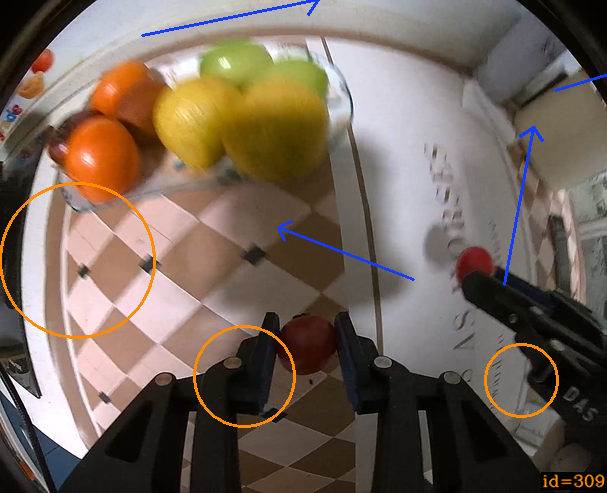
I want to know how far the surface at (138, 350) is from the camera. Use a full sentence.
In this image, the depth of the surface at (138, 350) is roughly 0.142 metres.
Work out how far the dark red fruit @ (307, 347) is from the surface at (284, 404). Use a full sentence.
The Euclidean distance from the dark red fruit @ (307, 347) to the surface at (284, 404) measures 0.086 metres.
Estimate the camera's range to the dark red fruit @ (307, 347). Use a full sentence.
Looking through the camera, the dark red fruit @ (307, 347) is about 0.103 metres away.
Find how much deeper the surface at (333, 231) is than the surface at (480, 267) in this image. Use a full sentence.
The front-to-back separation from the surface at (480, 267) back to the surface at (333, 231) is 0.064 metres.
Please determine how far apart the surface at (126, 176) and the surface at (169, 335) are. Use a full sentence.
The actual distance between the surface at (126, 176) and the surface at (169, 335) is close to 0.120 metres.
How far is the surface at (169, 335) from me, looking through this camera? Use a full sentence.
The surface at (169, 335) appears at a camera distance of 0.148 metres.
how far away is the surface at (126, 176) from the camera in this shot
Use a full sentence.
The distance from the camera to the surface at (126, 176) is 0.117 metres.
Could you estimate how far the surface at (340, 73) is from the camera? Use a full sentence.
In camera coordinates, the surface at (340, 73) has a depth of 0.192 metres.
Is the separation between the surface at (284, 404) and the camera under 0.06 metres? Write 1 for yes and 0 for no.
0
